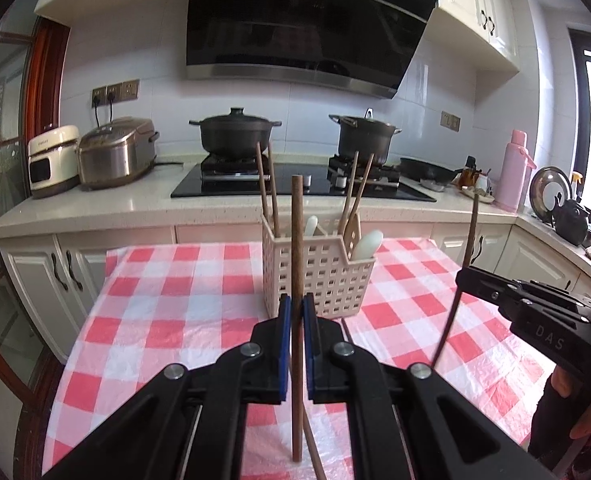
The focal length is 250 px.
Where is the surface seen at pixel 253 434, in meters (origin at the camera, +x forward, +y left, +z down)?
(0.196, 0.044, 0.201)

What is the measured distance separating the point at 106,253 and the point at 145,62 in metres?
0.84

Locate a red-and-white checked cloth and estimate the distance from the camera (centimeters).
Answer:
(170, 297), 37.4 centimeters

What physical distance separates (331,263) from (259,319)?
0.464 ft

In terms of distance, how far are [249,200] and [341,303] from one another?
322 millimetres

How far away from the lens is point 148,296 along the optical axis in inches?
14.47

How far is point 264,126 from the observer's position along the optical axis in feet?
2.23

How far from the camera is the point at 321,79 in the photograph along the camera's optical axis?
0.86 meters

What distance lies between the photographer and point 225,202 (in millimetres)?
533

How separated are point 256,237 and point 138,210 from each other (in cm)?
28.2

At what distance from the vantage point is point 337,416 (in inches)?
8.73

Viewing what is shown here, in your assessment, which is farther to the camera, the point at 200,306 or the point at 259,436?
the point at 200,306

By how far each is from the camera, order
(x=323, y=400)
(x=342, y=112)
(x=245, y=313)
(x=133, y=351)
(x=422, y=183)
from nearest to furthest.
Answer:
(x=323, y=400)
(x=133, y=351)
(x=245, y=313)
(x=422, y=183)
(x=342, y=112)

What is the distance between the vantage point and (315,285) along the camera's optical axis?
0.32m

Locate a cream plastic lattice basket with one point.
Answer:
(318, 273)

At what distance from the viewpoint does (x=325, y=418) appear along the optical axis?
8.62 inches

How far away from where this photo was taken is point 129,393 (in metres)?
0.20

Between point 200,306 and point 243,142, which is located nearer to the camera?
point 200,306

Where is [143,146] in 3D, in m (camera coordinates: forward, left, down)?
(0.674, 0.510, -0.314)
